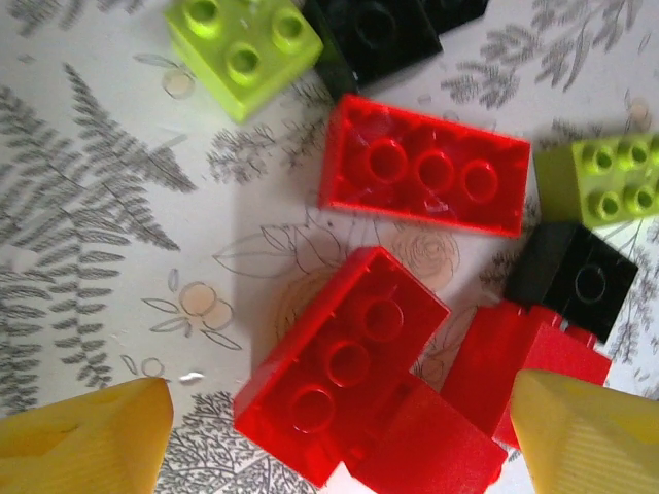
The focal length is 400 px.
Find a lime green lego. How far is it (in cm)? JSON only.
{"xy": [600, 182], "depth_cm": 14.1}
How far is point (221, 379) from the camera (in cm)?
12.7
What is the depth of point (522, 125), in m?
0.155
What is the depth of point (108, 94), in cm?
11.8
